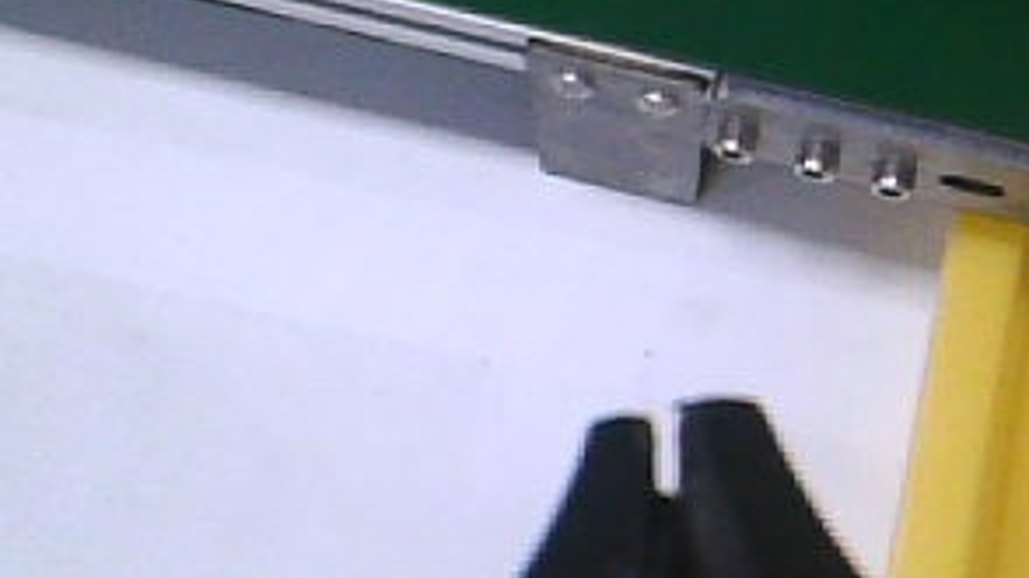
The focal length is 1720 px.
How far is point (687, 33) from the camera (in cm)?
30.0
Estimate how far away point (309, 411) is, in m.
0.345
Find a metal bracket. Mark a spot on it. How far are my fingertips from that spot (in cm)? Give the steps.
Where the fingertips would meet: at (704, 548), depth: about 11.7 cm
Metal bracket: at (614, 117), depth: about 31.9 cm
Ahead = object depth - fingertip depth = 31.9 - 11.7 = 20.2 cm
Right of the fingertips: about -1.1 cm
Down from the fingertips: about -2.4 cm
Distance = sqrt(ahead^2 + right^2 + down^2) = sqrt(20.2^2 + (-1.1)^2 + (-2.4)^2) = 20.4 cm
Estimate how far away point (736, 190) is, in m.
0.363
